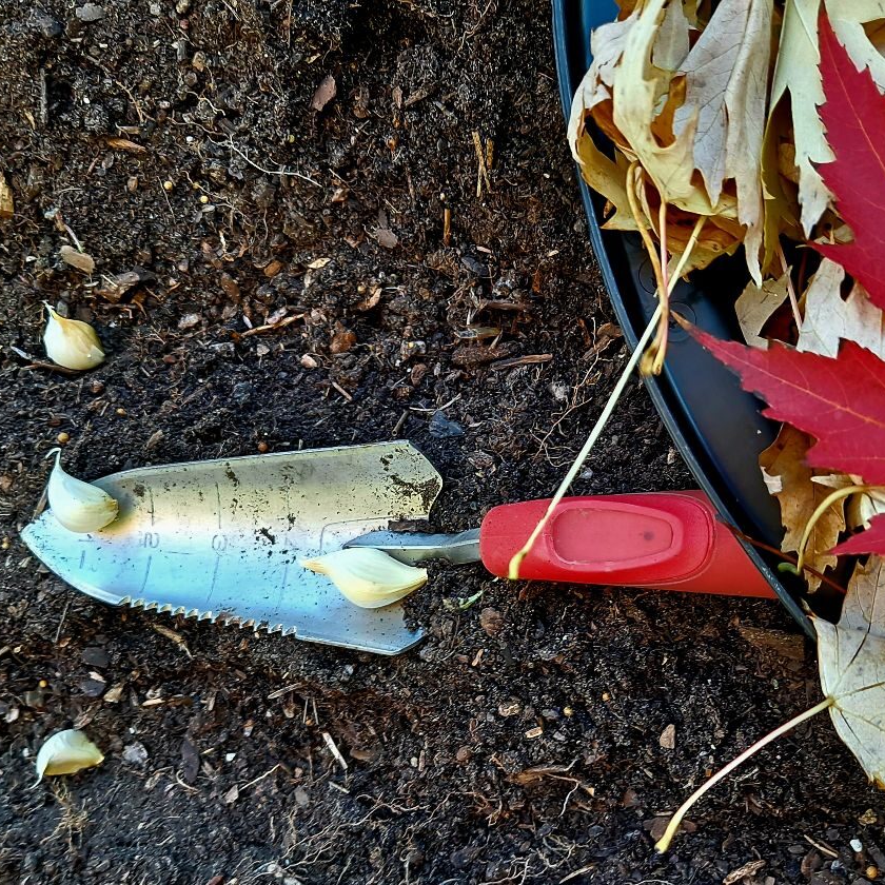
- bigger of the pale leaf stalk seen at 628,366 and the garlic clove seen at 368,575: the pale leaf stalk
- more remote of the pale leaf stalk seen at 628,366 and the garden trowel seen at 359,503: the garden trowel
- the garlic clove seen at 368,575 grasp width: 21 mm
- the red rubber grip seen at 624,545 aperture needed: 29 mm
